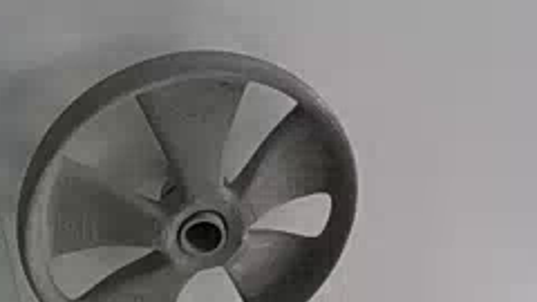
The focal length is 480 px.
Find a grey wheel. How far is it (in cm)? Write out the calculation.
Position in the image: (77, 215)
Edges: (21, 205), (354, 205)
Size in the image = 354 - 21 = 333 px
Actual size ~ 27.0 cm
Distance = focal length * actual size / size in the image = 480 * 27.0 / 333 = 38.9 cm
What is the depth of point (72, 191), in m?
0.37
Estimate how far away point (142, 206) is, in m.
0.38
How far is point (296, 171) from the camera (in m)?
0.42
